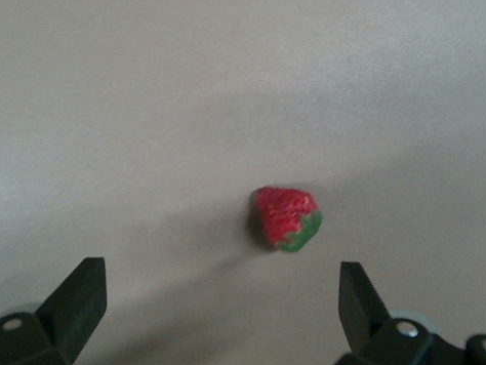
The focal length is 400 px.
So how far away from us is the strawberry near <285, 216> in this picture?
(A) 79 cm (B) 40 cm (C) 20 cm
C
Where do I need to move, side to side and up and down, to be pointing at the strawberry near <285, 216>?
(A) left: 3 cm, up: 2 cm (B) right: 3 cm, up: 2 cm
B
